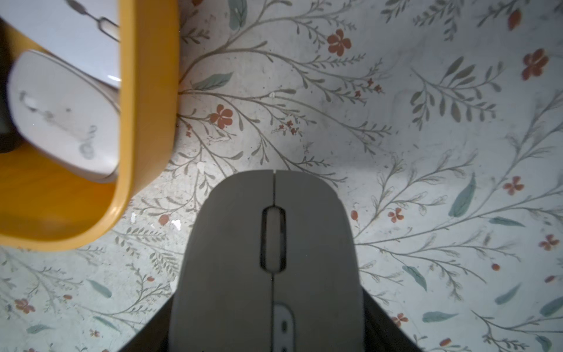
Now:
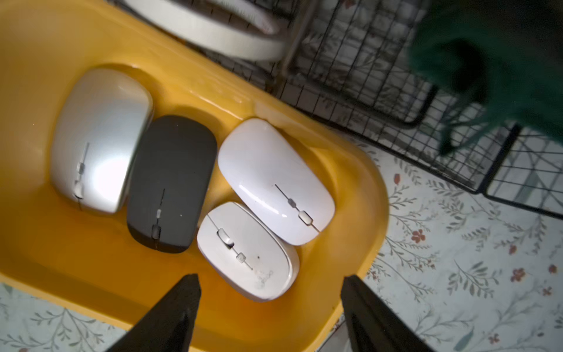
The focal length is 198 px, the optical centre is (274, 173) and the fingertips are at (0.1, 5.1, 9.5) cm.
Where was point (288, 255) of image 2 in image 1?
[114, 100]
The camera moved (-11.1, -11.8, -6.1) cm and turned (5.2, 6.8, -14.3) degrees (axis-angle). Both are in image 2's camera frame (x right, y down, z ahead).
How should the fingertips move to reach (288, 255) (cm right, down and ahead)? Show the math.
Match in image 1: (114, 100)
Lens distortion: small
Corrected for the turn = (114, 100) rotated by (-5.2, -6.8, 14.3) degrees = (102, 71)
Parallax in x = 102 - 288 = -186 px
Pixels from centre = 102 - 274 = -172 px
Depth = (focal length * move right - pixels from centre * move ahead) / parallax = (198 * (-11.1) - (-172) * (-6.1)) / (-186) = (-2197.8 - 1049.2) / (-186) = -3247 / (-186) = 17.5 cm
Right of the camera ≈ 1.3 cm
Down from the camera ≈ 6.8 cm
Offset = (right, down, depth) - fingertips = (1.3, 6.8, 17.5) - (0.1, 5.1, 9.5) = (1.2, 1.7, 8.0) cm
If I closed now, would that point be between the fingertips? no
